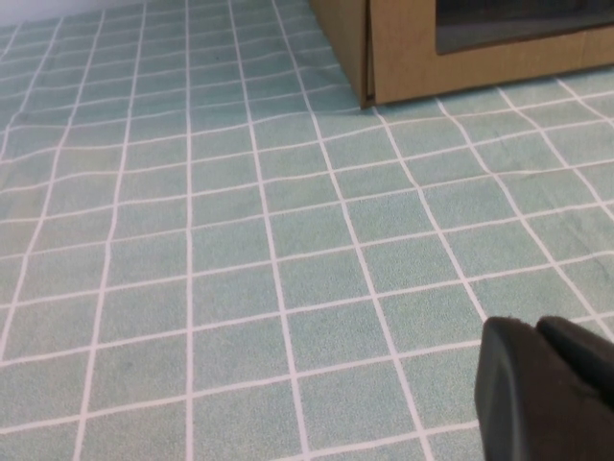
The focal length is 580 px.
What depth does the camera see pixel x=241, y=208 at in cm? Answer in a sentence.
Measured from the camera, pixel x=241, y=208 is 36.1 cm away.

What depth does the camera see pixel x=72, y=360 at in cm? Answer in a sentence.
Measured from the camera, pixel x=72, y=360 is 28.5 cm away.

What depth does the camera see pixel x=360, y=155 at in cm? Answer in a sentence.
Measured from the camera, pixel x=360, y=155 is 39.3 cm away.

